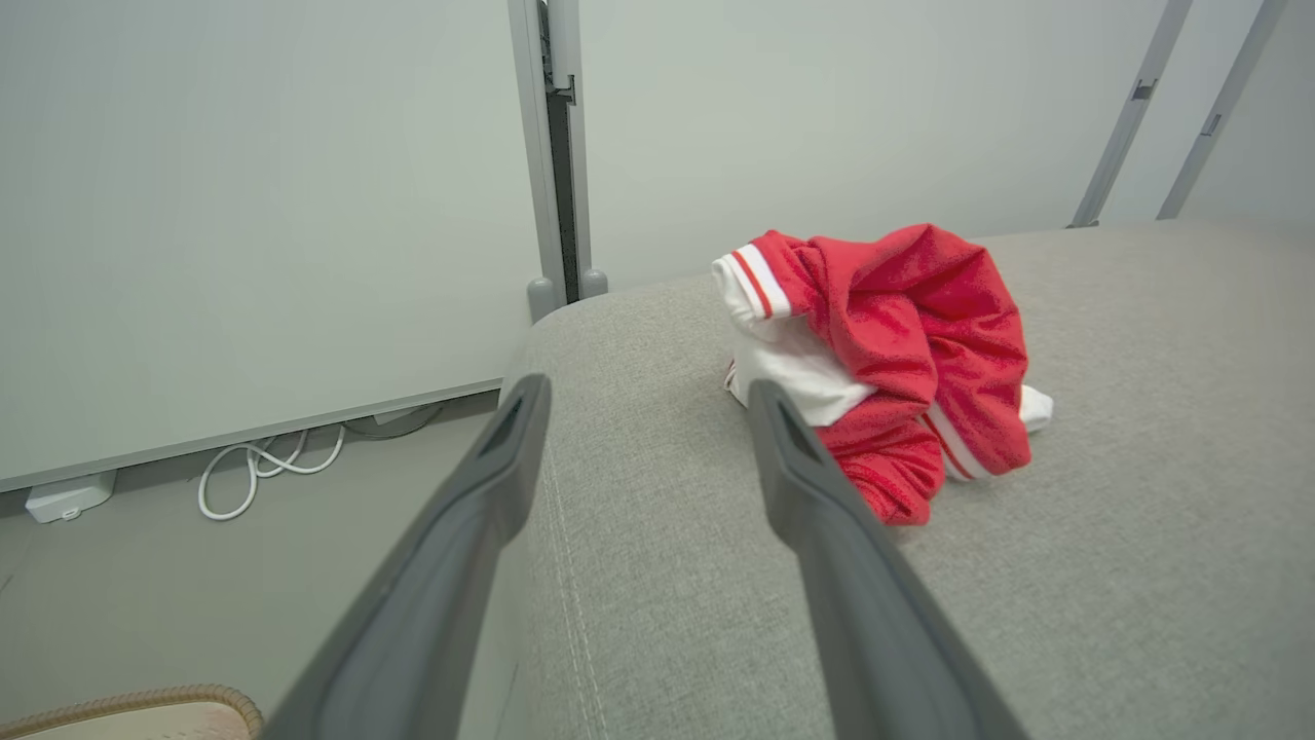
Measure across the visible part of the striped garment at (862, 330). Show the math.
Actual size: about 12.5 cm
Edges: (812, 237), (945, 480)
Apparent size = sqrt((945 - 812)^2 + (480 - 237)^2) = 277 px
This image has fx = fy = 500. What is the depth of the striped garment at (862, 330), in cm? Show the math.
Depth = focal length * actual size / apparent size = 500 * 12.5 / 277 = 22.6 cm
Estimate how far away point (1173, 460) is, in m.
0.25
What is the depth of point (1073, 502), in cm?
23.2
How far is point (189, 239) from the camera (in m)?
0.54
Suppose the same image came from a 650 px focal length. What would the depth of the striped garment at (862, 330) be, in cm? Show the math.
Depth = focal length * actual size / apparent size = 650 * 12.5 / 277 = 29.3 cm
